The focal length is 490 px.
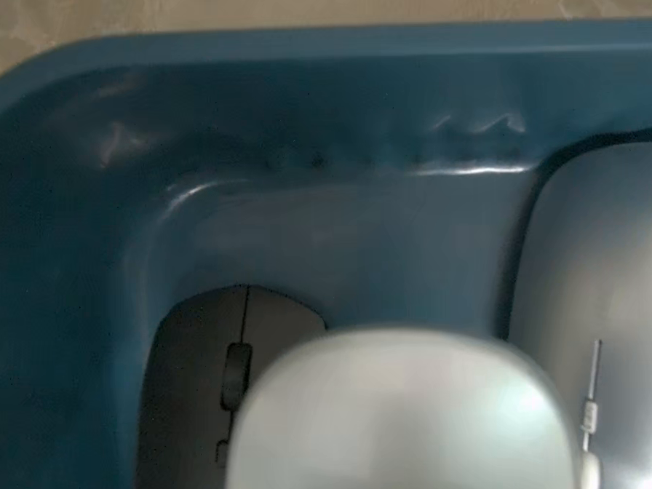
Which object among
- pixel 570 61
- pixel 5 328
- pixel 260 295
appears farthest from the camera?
pixel 260 295

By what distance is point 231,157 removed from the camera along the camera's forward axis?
0.145m

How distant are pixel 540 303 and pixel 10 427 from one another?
0.436ft

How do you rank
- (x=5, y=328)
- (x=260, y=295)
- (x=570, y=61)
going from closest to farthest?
1. (x=570, y=61)
2. (x=5, y=328)
3. (x=260, y=295)

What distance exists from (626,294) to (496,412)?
0.260 feet

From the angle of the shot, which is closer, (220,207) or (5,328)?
(5,328)

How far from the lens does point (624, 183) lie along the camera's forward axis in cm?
12.4

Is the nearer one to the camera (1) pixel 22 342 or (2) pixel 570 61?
(2) pixel 570 61

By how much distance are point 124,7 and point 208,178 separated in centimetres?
5.1

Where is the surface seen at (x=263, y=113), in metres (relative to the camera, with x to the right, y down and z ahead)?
(-0.013, -0.027, 0.118)

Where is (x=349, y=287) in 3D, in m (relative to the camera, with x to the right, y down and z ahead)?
(0.008, 0.013, 0.149)

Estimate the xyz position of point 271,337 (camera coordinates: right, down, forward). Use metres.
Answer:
(-0.014, 0.025, 0.138)

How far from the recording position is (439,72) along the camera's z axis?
99 mm

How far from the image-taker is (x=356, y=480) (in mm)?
68

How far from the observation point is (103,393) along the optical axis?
149mm

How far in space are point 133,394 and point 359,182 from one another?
90 mm

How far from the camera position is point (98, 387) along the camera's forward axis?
0.147 metres

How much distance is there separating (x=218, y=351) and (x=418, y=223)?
0.066m

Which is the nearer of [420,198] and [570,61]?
[570,61]

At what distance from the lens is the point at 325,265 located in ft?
0.490

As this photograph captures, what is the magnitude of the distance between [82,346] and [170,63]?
0.262 feet

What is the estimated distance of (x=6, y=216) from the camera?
4.45 inches

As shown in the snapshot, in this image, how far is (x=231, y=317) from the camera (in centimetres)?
14.0
